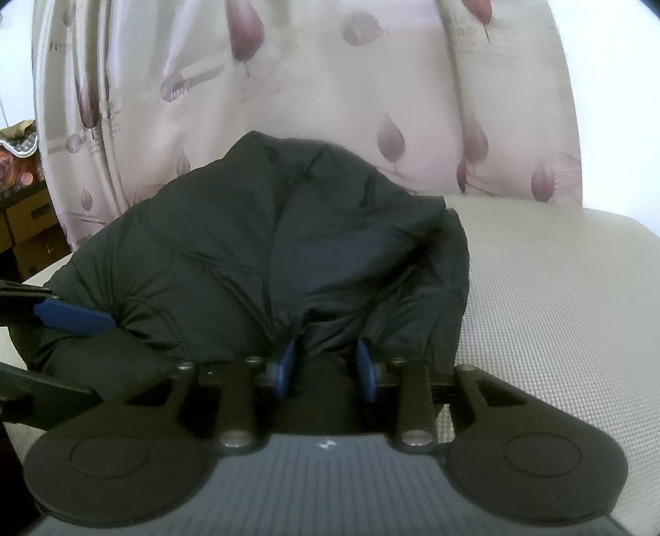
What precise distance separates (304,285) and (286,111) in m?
0.492

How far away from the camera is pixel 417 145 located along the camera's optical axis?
0.522m

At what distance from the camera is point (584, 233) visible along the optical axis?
0.346 metres

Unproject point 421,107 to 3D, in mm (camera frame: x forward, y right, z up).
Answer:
(481, 165, 315)

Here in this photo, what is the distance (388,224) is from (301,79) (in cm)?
46.9

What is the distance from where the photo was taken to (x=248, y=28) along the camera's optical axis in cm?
40.8

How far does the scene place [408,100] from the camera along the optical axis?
1.577 feet

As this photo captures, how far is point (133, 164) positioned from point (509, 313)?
0.864m

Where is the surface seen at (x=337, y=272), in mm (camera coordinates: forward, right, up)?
(163, 3, 4)

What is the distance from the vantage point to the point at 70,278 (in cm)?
15.6

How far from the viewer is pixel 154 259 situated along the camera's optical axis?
16.9cm

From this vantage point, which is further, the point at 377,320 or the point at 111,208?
the point at 111,208

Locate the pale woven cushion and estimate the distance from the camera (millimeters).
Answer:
(545, 297), 233 millimeters

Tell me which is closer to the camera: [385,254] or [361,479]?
[361,479]

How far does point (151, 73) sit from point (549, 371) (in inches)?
35.76

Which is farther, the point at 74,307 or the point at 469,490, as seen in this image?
the point at 74,307

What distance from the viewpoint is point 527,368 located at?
0.171 m

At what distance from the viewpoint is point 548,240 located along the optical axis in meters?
0.338
